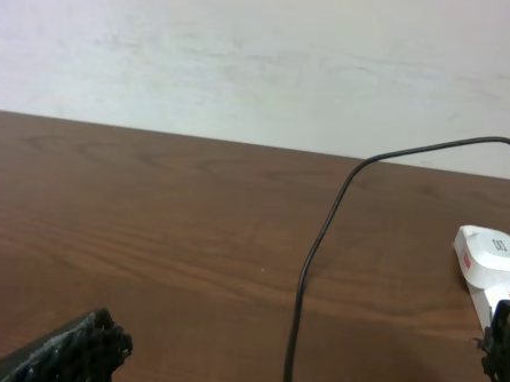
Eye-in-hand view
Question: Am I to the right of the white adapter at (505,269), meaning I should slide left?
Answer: No.

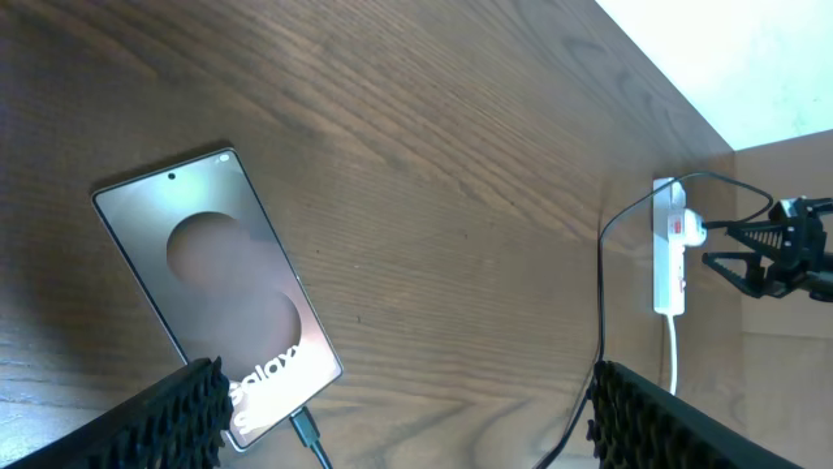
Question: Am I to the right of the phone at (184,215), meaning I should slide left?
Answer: Yes.

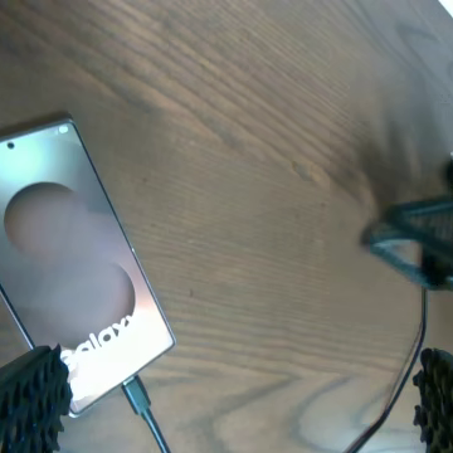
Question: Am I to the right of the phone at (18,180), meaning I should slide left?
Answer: Yes.

